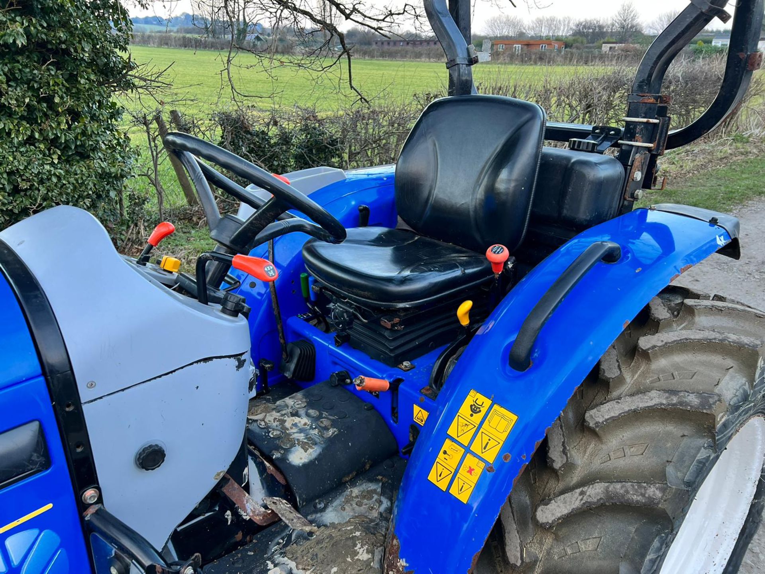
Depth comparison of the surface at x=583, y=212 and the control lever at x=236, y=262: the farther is the surface at x=583, y=212.
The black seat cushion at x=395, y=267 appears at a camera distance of 6.4 feet.
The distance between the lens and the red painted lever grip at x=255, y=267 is 4.9 feet.
